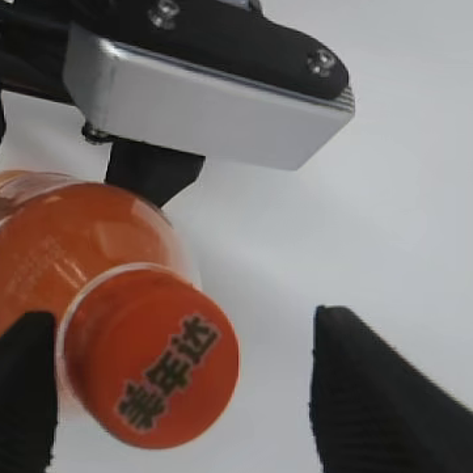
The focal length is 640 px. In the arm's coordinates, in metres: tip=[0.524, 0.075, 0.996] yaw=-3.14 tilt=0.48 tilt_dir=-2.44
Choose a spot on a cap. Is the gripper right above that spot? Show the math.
Cap: pixel (156, 355)
Where the gripper would land: (189, 360)
Offset right in the picture ≈ -0.009 m
Offset up in the picture ≈ 0.005 m
Picture right, in the arm's axes = (cos(yaw), sin(yaw)) = (cos(-3.14), sin(-3.14)) = (-1.000, -0.002)
Picture up, in the arm's axes = (-sin(yaw), cos(yaw)) = (0.002, -1.000)
Move = offset right × picture right + offset up × picture up = -0.009 × (-1.000, -0.002) + 0.005 × (0.002, -1.000) = (0.009, -0.005) m
Goal = tip + move = (0.524, 0.075) + (0.009, -0.005) = (0.533, 0.070) m
Distance to move = √(0.009² + (-0.005)²) = 0.010 m
Lined up (within 0.02 m)? 0.010 < 0.02, so yes
